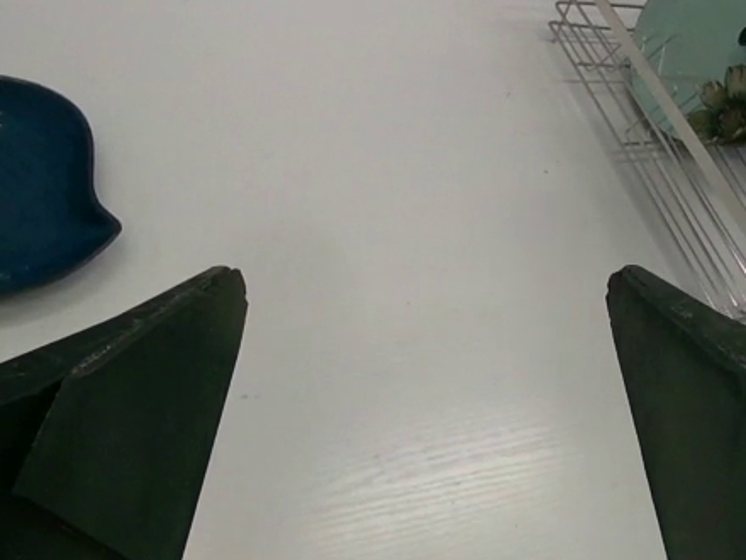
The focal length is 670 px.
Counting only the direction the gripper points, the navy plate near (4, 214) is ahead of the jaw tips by 15.5cm.
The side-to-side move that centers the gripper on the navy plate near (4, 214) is 25.7cm left.
